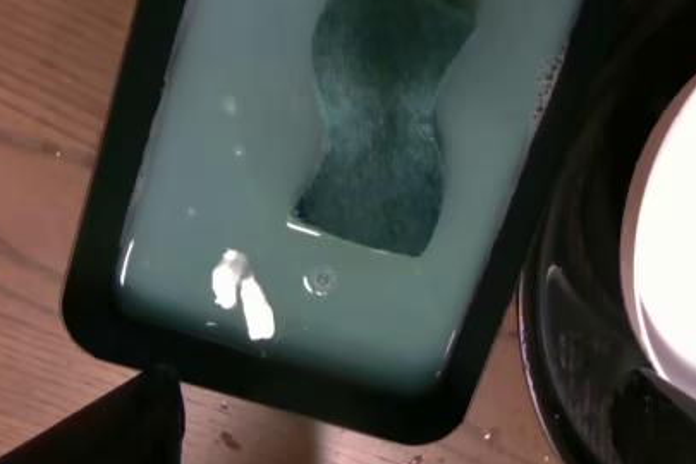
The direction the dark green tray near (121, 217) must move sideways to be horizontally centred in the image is right.
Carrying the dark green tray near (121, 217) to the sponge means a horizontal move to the right in the frame.
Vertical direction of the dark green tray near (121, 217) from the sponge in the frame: down
